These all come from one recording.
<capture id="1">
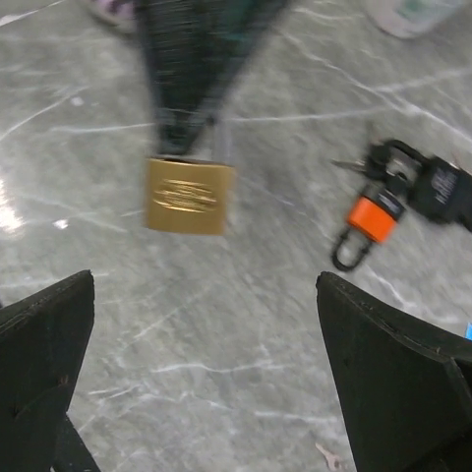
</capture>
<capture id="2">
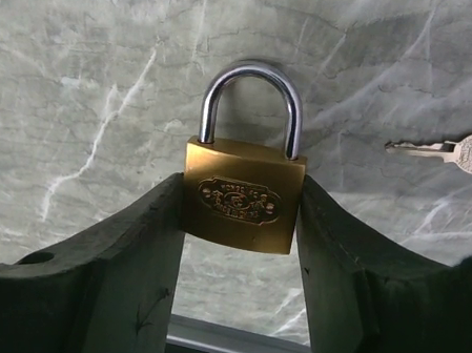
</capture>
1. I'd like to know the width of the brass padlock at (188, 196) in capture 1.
approx. 3.6 cm
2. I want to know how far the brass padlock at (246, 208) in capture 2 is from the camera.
approx. 13.0 cm
